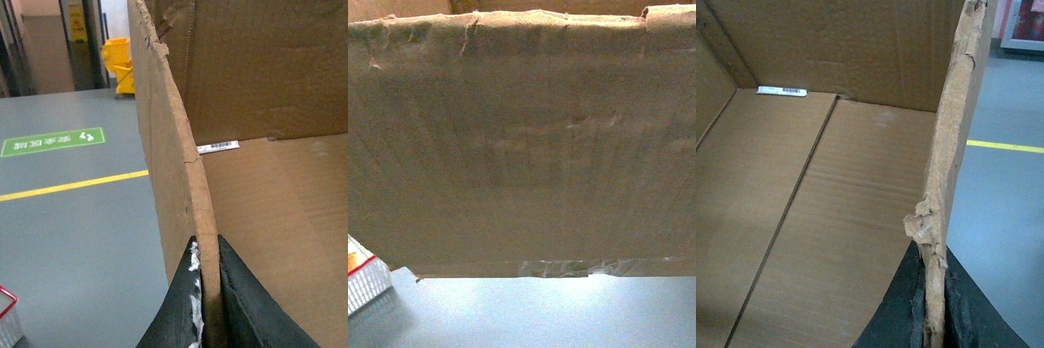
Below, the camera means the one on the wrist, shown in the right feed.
If I'm looking through this camera, how far away is pixel [847, 342], in inches?
Answer:
About 9.3 in.
Tell me how much more distant pixel [847, 290] is than pixel [943, 174]. Report lengths in inches.
Answer:
Estimated 6.9 in.
Give me the range from the camera to pixel [720, 37]. Report lengths in inches.
Answer:
Roughly 13.5 in.
Find the depth of pixel [824, 337]. Report lengths in inches.
Answer:
9.5 in or so.
What is the Euclidean distance between pixel [943, 174] and pixel [847, 342], in inches?
Answer:
Roughly 8.1 in.
